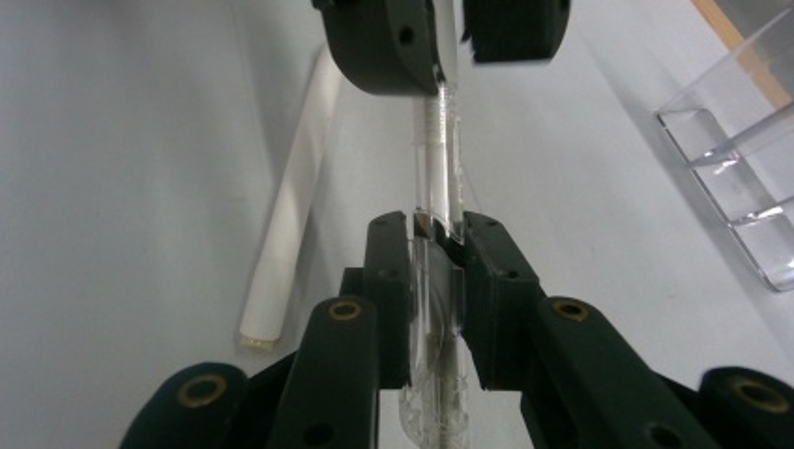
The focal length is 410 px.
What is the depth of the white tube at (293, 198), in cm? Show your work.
Physical size ≈ 1.2 cm
Opposite edges: (279, 194), (312, 203)
Size in pixels = √((312 − 279)² + (203 − 194)²) = 34 px
Distance = focal length × physical size / size in pixels = 410 × 1.2 / 34 = 14.5 cm
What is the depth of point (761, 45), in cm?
21.0
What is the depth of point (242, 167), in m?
0.162
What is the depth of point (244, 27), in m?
0.194
